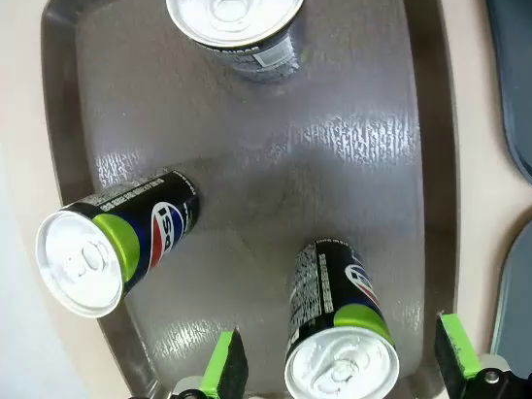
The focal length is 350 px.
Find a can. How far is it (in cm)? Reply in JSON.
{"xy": [342, 361], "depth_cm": 14.6}
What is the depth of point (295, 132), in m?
0.232
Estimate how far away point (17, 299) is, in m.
0.277
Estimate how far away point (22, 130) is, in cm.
22.5
